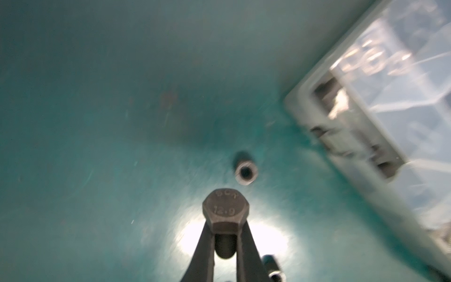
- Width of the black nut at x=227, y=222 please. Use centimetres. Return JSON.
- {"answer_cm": 2.1}
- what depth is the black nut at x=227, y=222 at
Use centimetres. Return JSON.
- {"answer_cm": 7.0}
